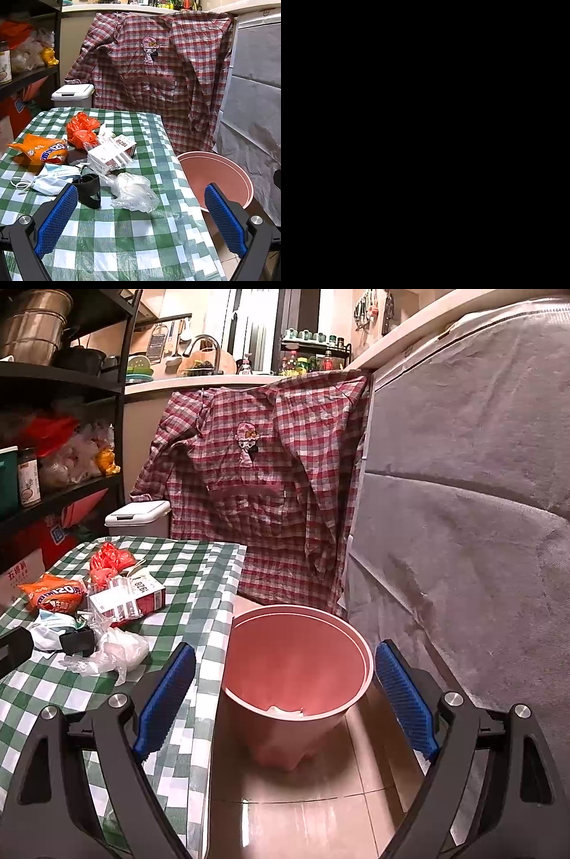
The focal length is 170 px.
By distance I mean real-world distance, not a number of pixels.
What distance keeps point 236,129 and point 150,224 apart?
470 millimetres

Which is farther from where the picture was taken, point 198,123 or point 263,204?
point 198,123

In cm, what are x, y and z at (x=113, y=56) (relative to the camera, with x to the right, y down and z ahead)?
(-14.9, -45.6, 84.1)

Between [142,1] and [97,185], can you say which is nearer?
[97,185]

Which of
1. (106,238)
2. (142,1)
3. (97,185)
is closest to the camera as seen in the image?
(106,238)

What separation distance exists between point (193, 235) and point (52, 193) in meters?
0.26

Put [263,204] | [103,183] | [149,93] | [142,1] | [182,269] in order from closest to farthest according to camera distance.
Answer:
[182,269], [103,183], [263,204], [149,93], [142,1]

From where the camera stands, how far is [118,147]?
37.7 cm

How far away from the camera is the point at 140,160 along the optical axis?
0.42 metres

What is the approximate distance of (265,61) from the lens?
0.38m

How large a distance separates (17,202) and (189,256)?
0.32 m

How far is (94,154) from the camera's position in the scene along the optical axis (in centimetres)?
34.1

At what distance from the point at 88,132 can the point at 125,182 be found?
19.1 centimetres

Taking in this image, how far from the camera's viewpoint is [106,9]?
749mm

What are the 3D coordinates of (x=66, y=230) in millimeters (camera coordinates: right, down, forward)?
(-120, 145, 230)

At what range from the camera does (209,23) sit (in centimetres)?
57.2

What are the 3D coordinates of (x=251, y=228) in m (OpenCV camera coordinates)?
(0.054, 0.043, 0.063)

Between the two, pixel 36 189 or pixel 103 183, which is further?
pixel 103 183

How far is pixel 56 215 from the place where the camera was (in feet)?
0.26

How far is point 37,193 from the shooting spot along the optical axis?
28.2cm

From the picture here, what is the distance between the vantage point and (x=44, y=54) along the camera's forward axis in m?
0.78

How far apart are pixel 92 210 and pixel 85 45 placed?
85.6 cm

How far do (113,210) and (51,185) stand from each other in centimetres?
12.5
